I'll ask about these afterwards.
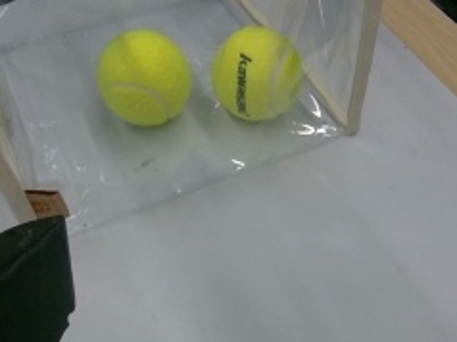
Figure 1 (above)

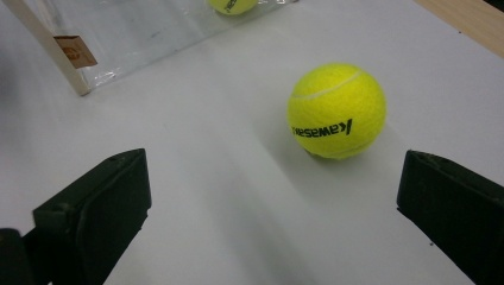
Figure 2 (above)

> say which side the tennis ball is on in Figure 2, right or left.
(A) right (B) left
A
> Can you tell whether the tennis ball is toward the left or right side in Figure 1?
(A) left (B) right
A
